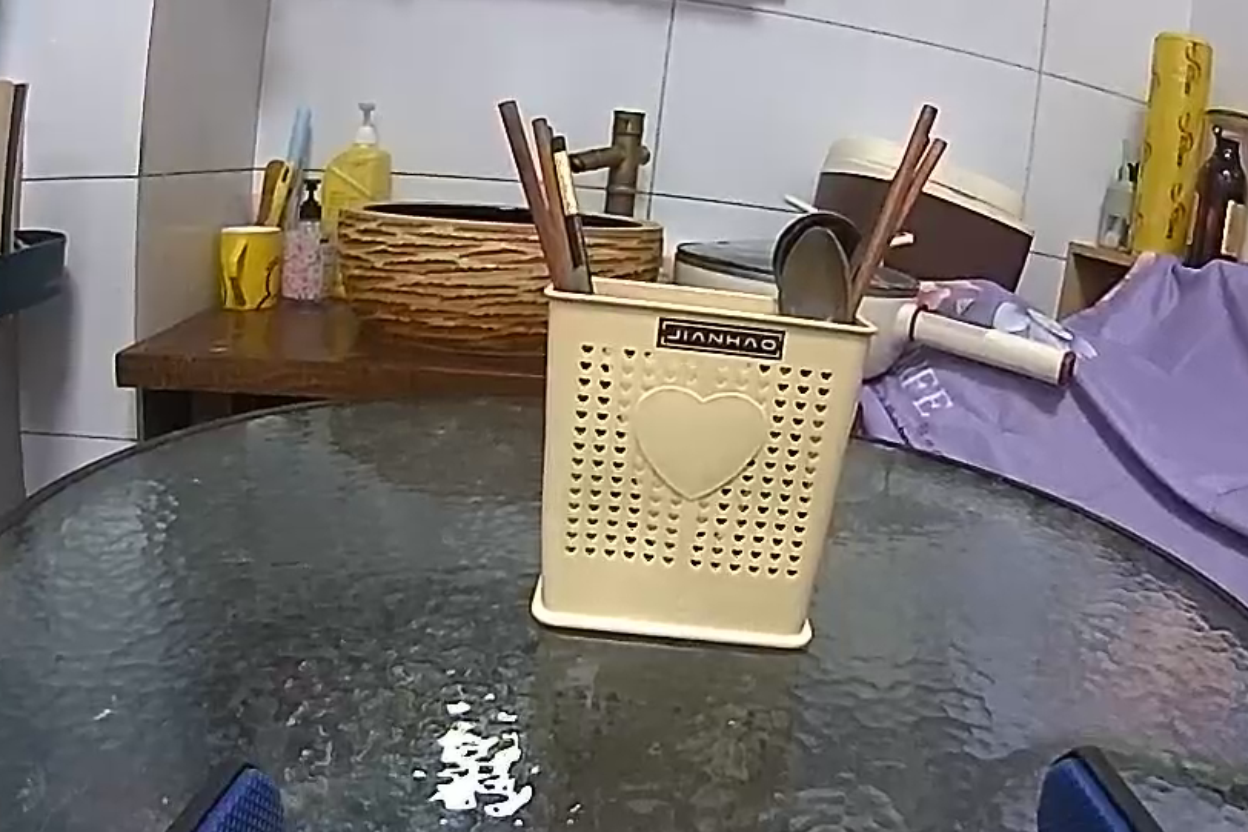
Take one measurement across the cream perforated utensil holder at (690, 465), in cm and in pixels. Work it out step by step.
Physical size ≈ 13.1 cm
Opposite edges: (544, 449), (838, 476)
Size in the image = √((838 − 544)² + (476 − 449)²) = 295 px
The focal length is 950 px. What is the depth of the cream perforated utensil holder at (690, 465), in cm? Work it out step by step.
Distance = focal length × physical size ÷ size in the image = 950 × 13.1 ÷ 295 = 42.2 cm
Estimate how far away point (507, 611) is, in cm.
45.2
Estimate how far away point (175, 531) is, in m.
0.484
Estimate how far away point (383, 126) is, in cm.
125.3
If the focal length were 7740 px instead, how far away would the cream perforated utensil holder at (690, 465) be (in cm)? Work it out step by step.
Distance = focal length × physical size ÷ size in the image = 7740 × 13.1 ÷ 295 = 343.7 cm
